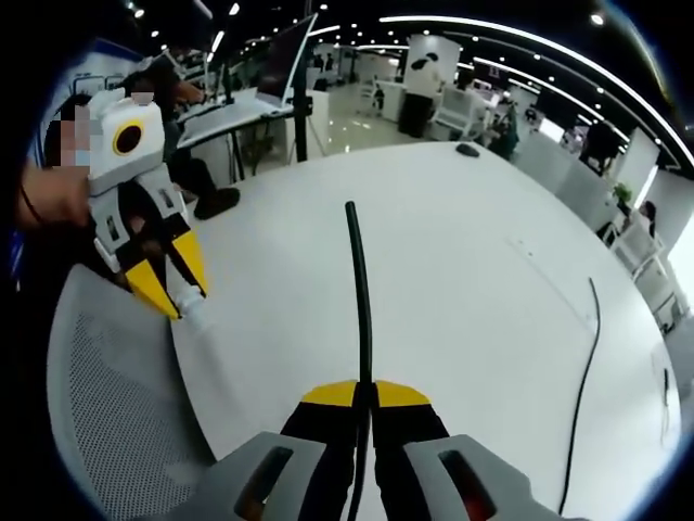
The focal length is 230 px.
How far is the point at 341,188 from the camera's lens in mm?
450

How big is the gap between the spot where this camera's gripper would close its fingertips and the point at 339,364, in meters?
0.114

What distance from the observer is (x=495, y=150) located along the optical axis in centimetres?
176.2

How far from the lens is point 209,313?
24.9 cm

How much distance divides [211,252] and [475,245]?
451 millimetres

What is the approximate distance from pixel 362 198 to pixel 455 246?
19.9 cm

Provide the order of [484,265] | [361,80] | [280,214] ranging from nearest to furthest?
[484,265]
[280,214]
[361,80]

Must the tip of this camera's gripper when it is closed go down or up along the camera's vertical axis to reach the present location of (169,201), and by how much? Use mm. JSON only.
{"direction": "up", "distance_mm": 118}

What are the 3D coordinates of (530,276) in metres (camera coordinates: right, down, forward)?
(0.327, 0.013, 0.341)

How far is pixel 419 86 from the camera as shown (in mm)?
2375

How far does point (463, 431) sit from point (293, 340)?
0.218 m

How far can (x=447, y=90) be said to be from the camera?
6.481 ft

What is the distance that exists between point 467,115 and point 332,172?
8.465 feet

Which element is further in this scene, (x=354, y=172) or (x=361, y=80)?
(x=361, y=80)

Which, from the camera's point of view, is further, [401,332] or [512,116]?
[512,116]

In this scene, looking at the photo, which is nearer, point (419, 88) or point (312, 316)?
point (312, 316)

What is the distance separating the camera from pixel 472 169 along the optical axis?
2.047ft

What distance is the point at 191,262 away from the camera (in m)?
0.134

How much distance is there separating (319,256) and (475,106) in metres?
2.857

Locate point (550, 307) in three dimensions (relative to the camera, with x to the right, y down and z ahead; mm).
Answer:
(344, 68, 296)

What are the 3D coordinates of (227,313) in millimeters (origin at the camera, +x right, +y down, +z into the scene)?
(-164, 55, 253)

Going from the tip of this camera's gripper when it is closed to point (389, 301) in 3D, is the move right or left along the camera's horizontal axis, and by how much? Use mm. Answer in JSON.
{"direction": "right", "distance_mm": 38}

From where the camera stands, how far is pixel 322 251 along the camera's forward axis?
1.091 ft

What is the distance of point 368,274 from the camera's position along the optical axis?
0.313 m

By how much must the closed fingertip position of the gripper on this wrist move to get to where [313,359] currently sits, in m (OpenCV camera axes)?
(-0.050, 0.035, 0.105)

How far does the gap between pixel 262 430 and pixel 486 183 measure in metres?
0.742

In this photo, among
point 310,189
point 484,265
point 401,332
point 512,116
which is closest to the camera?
point 401,332
